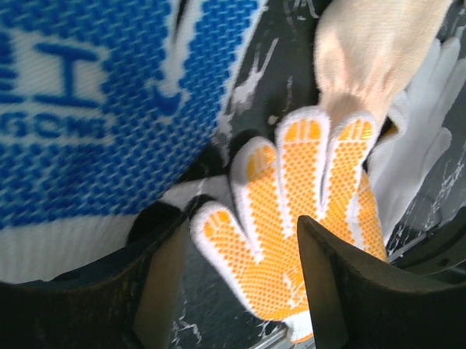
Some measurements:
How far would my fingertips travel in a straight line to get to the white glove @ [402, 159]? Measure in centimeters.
about 21.0 cm
